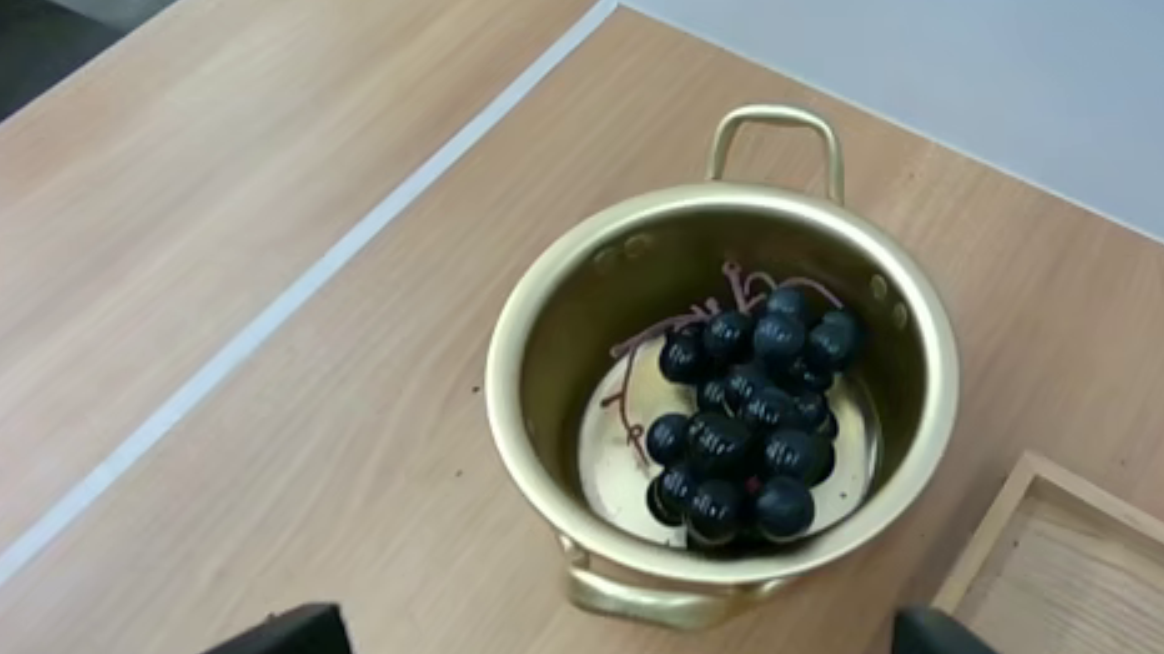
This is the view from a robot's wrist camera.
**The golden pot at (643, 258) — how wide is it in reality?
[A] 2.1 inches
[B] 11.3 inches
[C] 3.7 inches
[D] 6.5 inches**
[D]

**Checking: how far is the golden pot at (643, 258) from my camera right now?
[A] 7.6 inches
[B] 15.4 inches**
[B]

